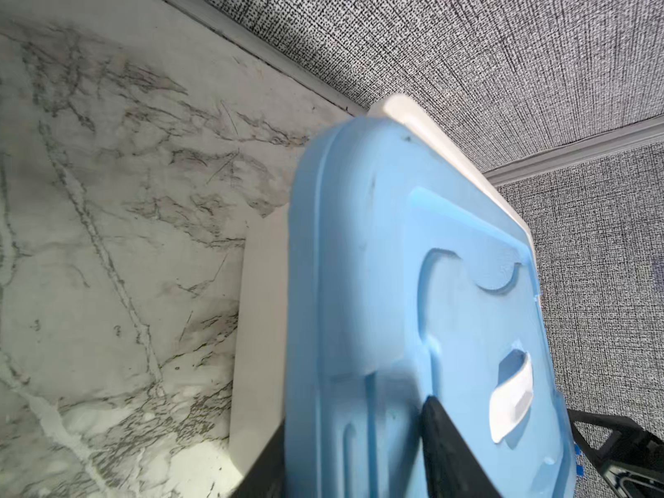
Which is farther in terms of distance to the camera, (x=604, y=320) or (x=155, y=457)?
(x=604, y=320)

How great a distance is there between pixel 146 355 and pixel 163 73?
7.68 inches

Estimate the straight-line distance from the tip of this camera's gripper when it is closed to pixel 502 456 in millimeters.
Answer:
115

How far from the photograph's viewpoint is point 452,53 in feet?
1.178

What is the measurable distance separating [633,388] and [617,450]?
413 millimetres

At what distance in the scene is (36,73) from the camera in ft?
0.610

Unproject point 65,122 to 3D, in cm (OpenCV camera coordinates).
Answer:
(-16.0, -7.2, 19.1)

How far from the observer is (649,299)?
0.494m

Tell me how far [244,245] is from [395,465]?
0.698 feet

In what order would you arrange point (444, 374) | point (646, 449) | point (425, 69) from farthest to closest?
point (425, 69) → point (646, 449) → point (444, 374)

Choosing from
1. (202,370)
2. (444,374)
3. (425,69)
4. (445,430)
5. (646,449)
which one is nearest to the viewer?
(445,430)

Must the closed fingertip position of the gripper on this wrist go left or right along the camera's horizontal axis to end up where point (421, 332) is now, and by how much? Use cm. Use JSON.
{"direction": "right", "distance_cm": 2.4}

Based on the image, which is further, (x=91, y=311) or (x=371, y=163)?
(x=91, y=311)

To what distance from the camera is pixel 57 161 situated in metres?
0.186

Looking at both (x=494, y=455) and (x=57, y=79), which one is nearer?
(x=494, y=455)

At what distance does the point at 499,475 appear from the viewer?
0.455 feet

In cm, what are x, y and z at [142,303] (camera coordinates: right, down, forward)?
(-12.5, 3.4, 20.2)

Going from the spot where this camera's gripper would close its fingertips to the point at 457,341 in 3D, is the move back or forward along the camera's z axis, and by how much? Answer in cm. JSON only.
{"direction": "forward", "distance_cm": 2.8}

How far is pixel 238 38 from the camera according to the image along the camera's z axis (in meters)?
0.295

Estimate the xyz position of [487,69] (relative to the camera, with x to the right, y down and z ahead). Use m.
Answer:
(0.227, -0.244, 0.386)

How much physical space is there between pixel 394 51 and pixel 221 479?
0.450 meters

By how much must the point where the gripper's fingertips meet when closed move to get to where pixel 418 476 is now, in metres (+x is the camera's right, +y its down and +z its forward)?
(0.015, 0.009, -0.015)

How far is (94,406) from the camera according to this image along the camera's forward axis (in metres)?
0.179

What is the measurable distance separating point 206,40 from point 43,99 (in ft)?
0.422

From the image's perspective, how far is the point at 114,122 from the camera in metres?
0.207

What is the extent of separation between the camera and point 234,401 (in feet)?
0.739

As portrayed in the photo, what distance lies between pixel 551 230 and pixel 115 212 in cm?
79.8
